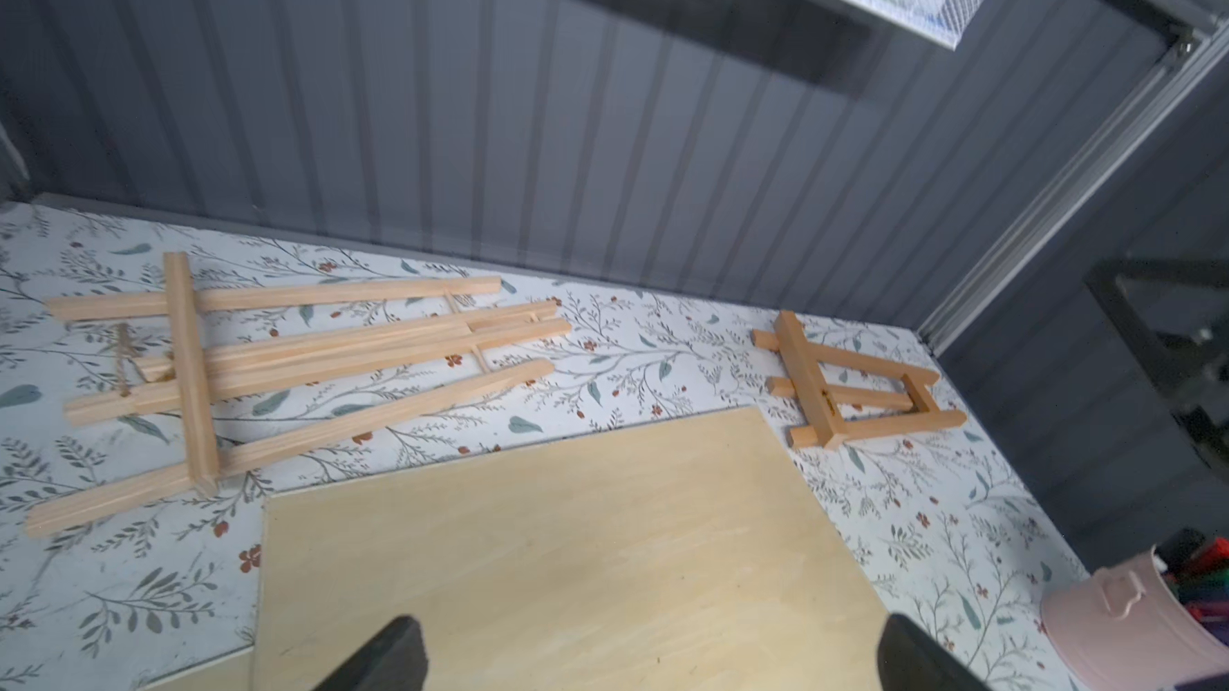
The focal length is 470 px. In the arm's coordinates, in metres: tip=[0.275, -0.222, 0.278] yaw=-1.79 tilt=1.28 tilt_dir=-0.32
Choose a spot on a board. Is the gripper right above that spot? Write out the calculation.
Board: at (636, 589)
Going straight down, the gripper lands: below the image
Gap right in the image ≈ 0.072 m
Gap up in the image ≈ 0.119 m
Image right, in the arm's axes = (cos(yaw), sin(yaw)) = (cos(-1.79), sin(-1.79)) = (-0.217, -0.976)
Image up, in the arm's axes = (-sin(yaw), cos(yaw)) = (0.976, -0.217)
Move = gap right * image right + gap up * image up = 0.072 * (-0.217, -0.976) + 0.119 * (0.976, -0.217) = (0.101, -0.096) m
New position = tip + move = (0.275, -0.222) + (0.101, -0.096) = (0.376, -0.318) m
Length of the move = sqrt(0.101^2 + (-0.096)^2) = 0.139 m
Lined up (within 0.02 m)? 0.139 >= 0.02, so no
